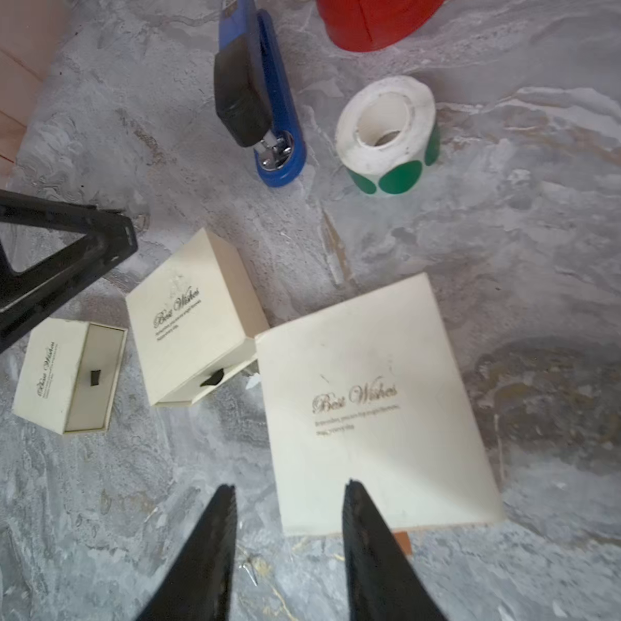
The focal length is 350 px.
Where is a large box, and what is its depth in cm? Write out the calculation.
Position in the image: (369, 397)
Edge pixels: (271, 460), (467, 396)
Apparent size = √((467 - 271)² + (460 - 396)²) = 206 px
True size ≈ 9.4 cm
Distance = focal length × true size / apparent size = 350 × 9.4 / 206 = 16.0 cm
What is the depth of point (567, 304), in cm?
15.7
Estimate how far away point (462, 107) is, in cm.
19.8
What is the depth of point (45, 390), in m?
0.276
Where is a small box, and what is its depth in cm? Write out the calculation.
Position in the image: (52, 370)
Edge pixels: (21, 367), (117, 386)
Apparent size = √((117 - 21)² + (386 - 367)²) = 98 px
True size ≈ 8.5 cm
Distance = focal length × true size / apparent size = 350 × 8.5 / 98 = 30.4 cm
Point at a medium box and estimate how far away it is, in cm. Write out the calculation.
Position in the image: (192, 322)
Edge pixels: (138, 357), (249, 279)
Apparent size = √((249 - 138)² + (357 - 279)²) = 136 px
True size ≈ 8.7 cm
Distance = focal length × true size / apparent size = 350 × 8.7 / 136 = 22.4 cm
